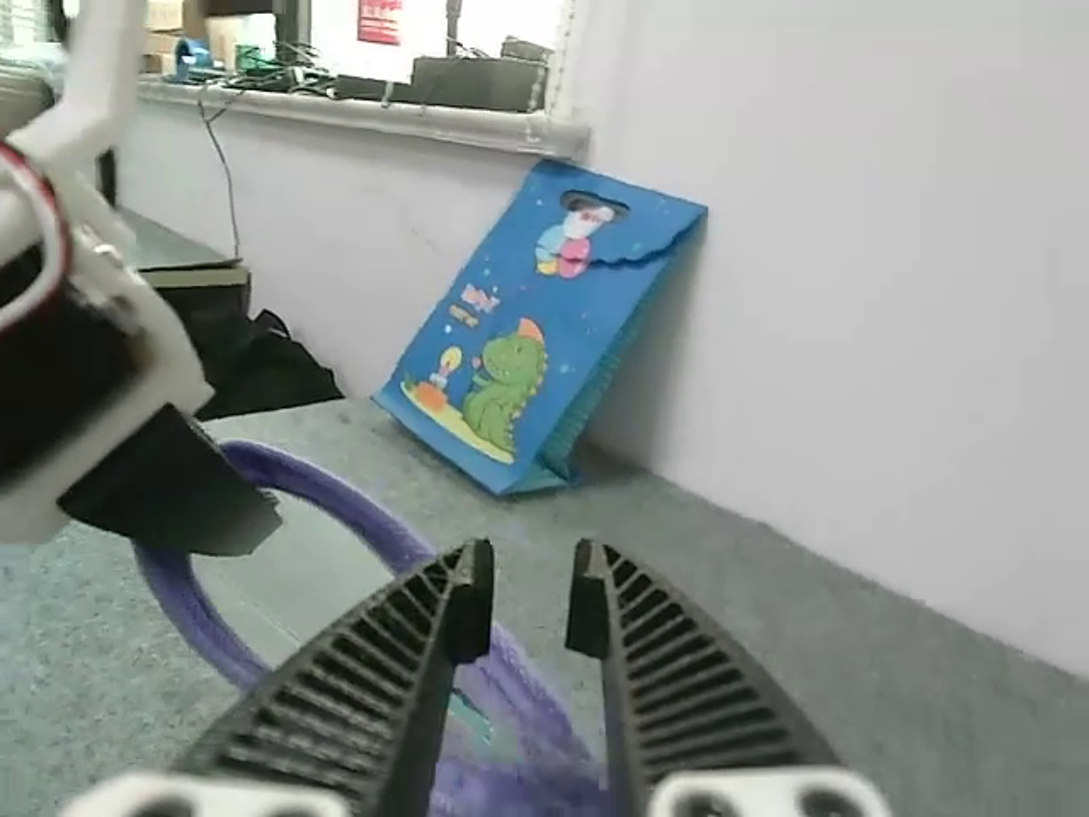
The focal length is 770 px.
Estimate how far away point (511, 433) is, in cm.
57.5
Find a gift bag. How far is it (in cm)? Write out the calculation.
Pixel: (545, 324)
Opposite edges: (454, 465), (632, 185)
Size in the image = √((632 − 454)² + (465 − 185)²) = 332 px
True size ≈ 26.0 cm
Distance = focal length × true size / size in the image = 770 × 26.0 / 332 = 60.3 cm
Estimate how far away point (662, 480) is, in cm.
62.4
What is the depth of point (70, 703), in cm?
34.1
